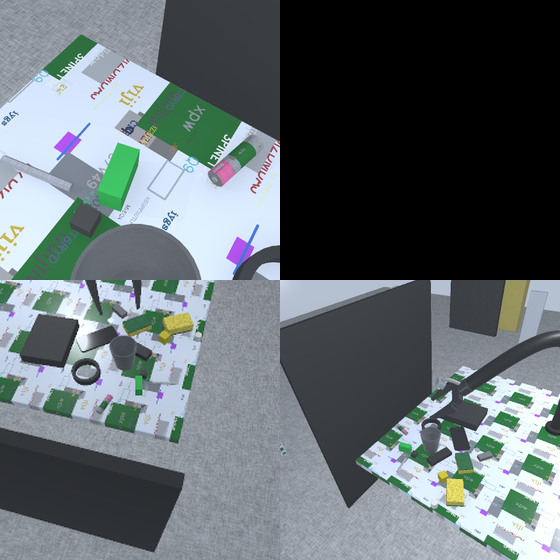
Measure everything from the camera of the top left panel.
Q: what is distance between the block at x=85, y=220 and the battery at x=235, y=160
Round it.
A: ~17 cm.
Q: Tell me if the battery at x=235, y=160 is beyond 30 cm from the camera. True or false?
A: True.
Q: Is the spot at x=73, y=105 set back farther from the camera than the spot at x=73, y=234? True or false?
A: True.
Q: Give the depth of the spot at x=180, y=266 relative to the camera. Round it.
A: ~27 cm.
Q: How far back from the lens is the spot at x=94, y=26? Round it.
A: ~146 cm.
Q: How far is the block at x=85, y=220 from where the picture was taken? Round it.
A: ~33 cm.
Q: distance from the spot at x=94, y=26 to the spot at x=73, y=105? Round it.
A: ~112 cm.
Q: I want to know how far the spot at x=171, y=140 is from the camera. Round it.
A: ~41 cm.
